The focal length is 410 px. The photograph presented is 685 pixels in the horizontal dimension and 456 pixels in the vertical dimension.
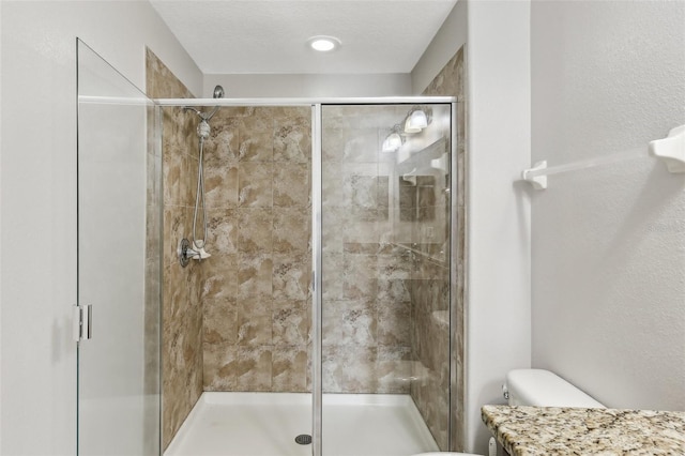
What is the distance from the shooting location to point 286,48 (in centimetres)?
261

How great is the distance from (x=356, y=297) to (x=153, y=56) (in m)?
1.61

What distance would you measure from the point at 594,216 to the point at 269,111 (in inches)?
90.5

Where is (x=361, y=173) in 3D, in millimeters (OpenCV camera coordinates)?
(95, -274, 2082)

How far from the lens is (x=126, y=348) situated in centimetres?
177

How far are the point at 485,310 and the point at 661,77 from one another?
1138 millimetres

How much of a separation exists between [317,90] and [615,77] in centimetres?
211

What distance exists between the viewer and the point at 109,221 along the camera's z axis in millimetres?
1620

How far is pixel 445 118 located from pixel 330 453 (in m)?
1.81

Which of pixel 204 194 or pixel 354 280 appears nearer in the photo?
pixel 354 280

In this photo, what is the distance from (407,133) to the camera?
2084mm

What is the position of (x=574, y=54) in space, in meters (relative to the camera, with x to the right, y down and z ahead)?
(0.90, -0.68, 1.60)

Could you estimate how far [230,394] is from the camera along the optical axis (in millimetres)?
3141

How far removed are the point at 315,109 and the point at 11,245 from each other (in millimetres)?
1386

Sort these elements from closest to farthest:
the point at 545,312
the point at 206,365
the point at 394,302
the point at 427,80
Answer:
the point at 545,312 → the point at 394,302 → the point at 427,80 → the point at 206,365

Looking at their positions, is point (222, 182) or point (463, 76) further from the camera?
point (222, 182)

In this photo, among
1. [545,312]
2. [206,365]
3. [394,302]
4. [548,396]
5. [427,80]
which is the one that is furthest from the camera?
[206,365]

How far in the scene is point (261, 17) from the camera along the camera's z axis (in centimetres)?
219

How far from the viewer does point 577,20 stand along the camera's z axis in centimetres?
158

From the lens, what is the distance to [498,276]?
194cm

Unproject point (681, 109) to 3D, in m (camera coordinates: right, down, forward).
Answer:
(0.93, -0.32, 1.13)

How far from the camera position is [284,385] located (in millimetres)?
3143

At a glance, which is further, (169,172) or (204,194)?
(204,194)
